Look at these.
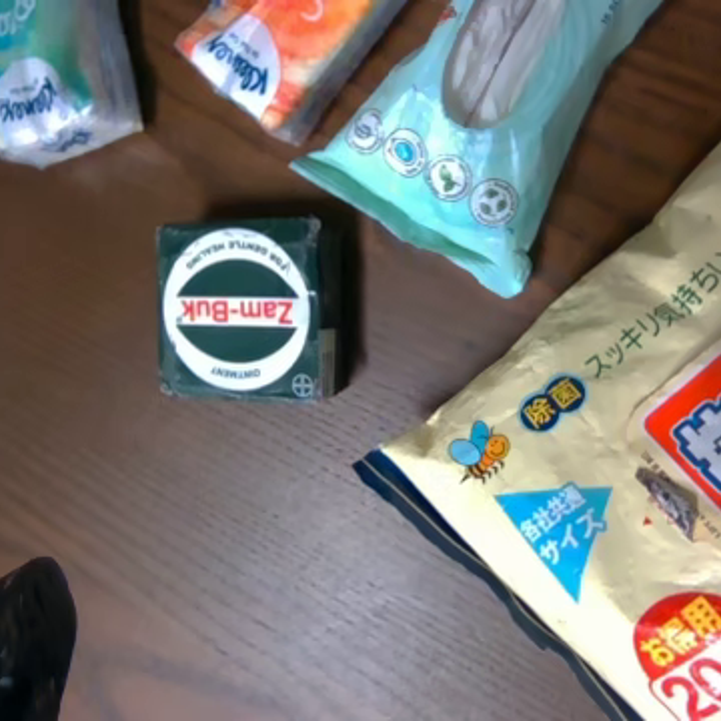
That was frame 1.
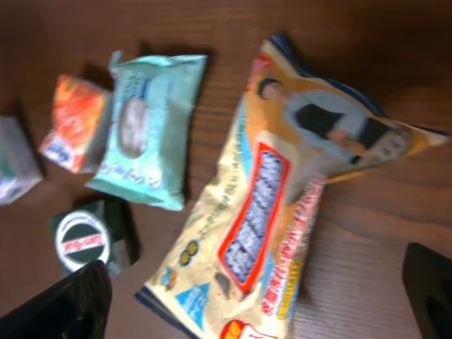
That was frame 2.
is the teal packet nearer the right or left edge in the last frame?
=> Left
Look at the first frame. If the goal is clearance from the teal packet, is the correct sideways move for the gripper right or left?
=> Right
